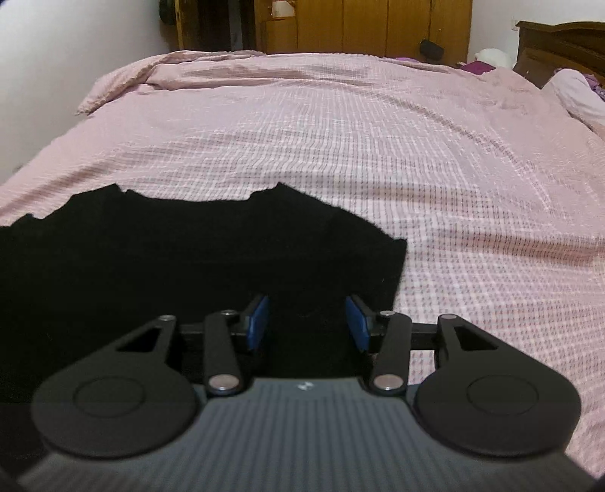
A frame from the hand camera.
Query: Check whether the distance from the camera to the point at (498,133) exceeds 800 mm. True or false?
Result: false
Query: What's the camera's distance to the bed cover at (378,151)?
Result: roughly 342 mm
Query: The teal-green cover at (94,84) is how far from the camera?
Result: no teal-green cover in view
